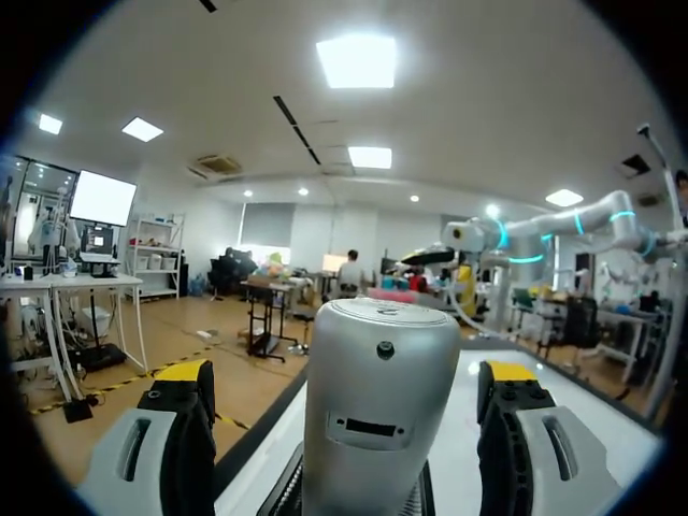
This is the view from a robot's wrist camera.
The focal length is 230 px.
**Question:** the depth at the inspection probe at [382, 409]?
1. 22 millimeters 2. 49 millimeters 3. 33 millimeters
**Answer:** 2

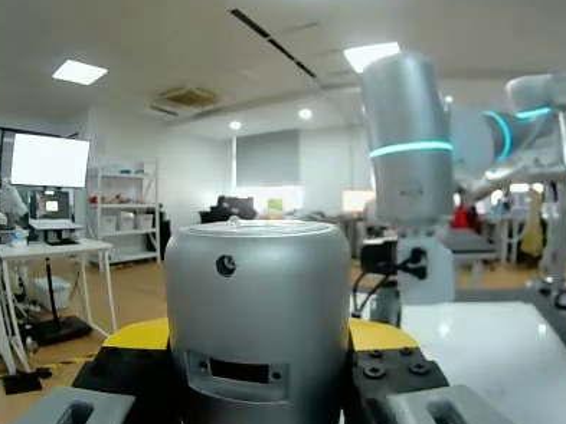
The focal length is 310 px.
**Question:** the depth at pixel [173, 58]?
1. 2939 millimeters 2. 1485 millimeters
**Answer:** 1

